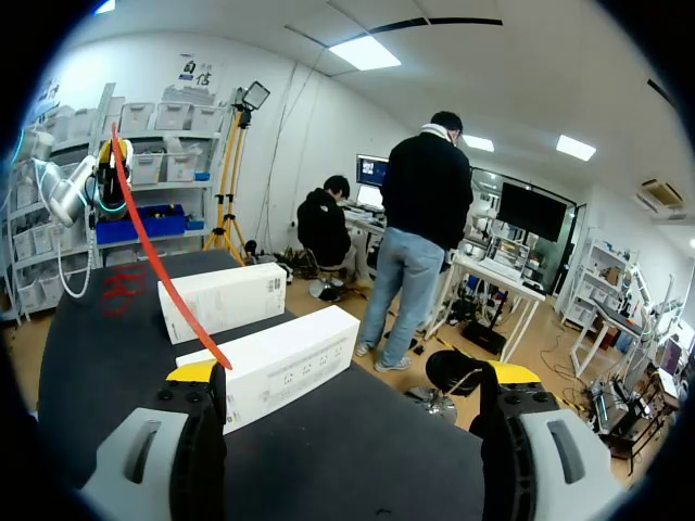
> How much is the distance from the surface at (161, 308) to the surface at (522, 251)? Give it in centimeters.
216.9 centimeters
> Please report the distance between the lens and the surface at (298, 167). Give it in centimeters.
274.0 centimeters
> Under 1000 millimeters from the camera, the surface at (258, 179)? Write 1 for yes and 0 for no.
0
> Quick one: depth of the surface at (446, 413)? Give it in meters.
1.049 meters
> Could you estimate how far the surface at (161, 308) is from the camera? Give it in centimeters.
39.5 centimeters
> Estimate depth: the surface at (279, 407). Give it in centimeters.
28.1 centimeters
